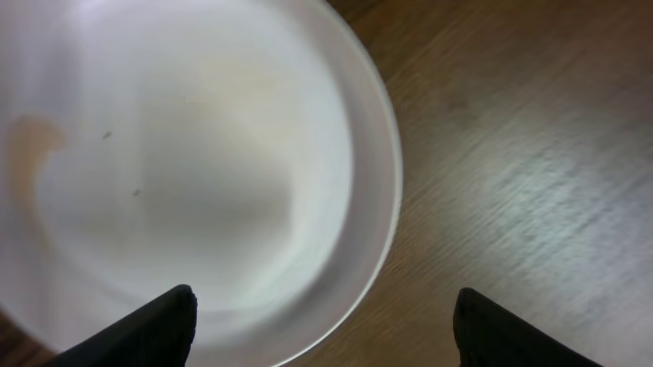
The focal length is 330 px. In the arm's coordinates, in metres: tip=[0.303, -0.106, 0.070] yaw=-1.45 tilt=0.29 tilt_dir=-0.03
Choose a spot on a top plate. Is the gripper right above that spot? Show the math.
Top plate: at (194, 174)
Going straight down, the gripper lands at: (317, 229)
Offset right in the picture ≈ -0.062 m
Offset up in the picture ≈ 0.028 m
Picture right, in the arm's axes = (cos(yaw), sin(yaw)) = (cos(-1.45), sin(-1.45)) = (0.121, -0.993)
Picture up, in the arm's axes = (-sin(yaw), cos(yaw)) = (0.993, 0.121)
Move = offset right · picture right + offset up · picture up = -0.062 · (0.121, -0.993) + 0.028 · (0.993, 0.121) = (0.020, 0.065) m
Goal = tip + move = (0.303, -0.106) + (0.020, 0.065) = (0.323, -0.041) m
Length of the move = √(0.020² + 0.065²) = 0.068 m
Lined up (within 0.02 m)? 0.068 ≥ 0.02, so no
